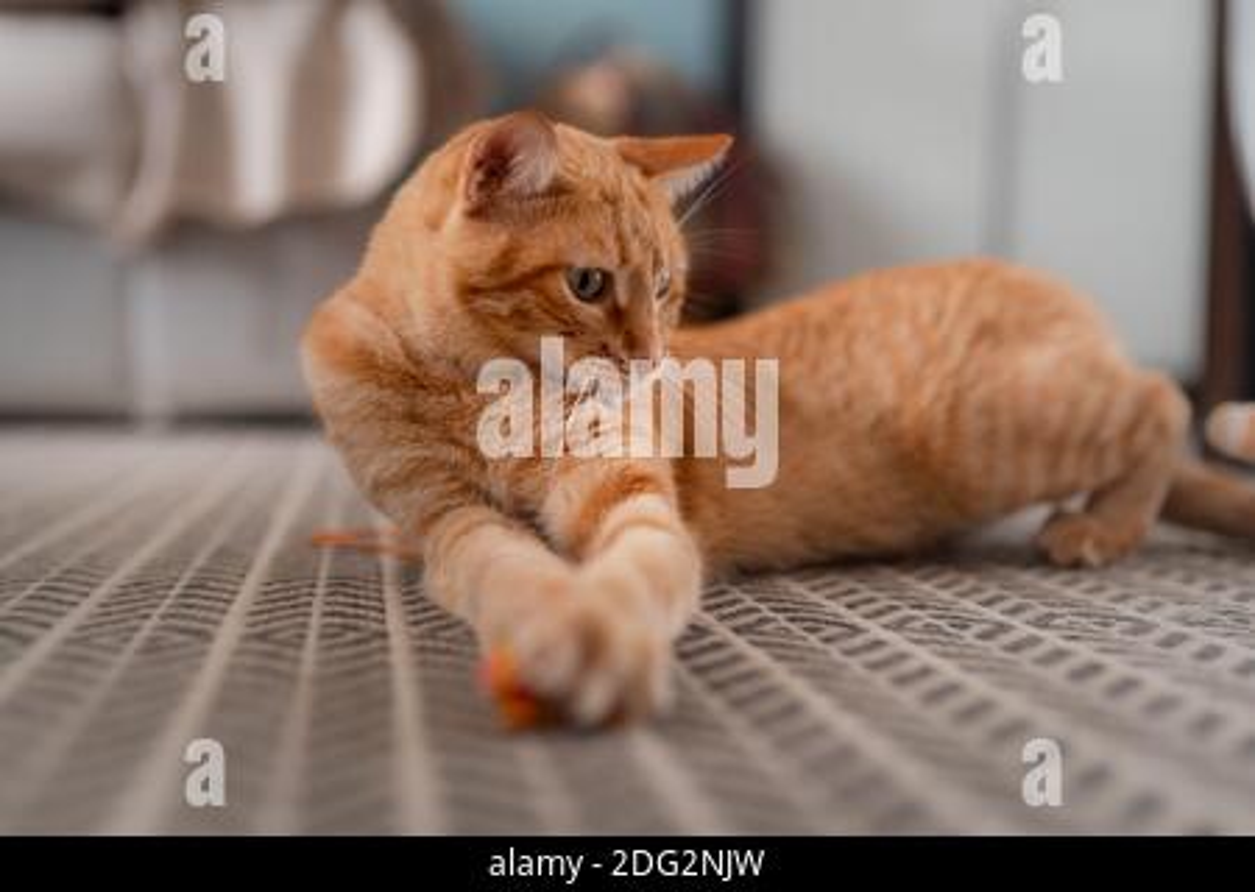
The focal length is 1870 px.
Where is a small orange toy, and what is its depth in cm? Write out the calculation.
Location: (511, 692)
Edge pixels: (486, 656), (534, 726)
Span in pixels = √((534 − 486)² + (726 − 656)²) = 85 px
Actual span ≈ 2.6 cm
Distance from the camera = focal length × actual span / span in pixels = 1870 × 2.6 / 85 = 57.2 cm
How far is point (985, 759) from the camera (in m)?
0.56
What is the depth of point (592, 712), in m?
0.56
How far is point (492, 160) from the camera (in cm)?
71.7
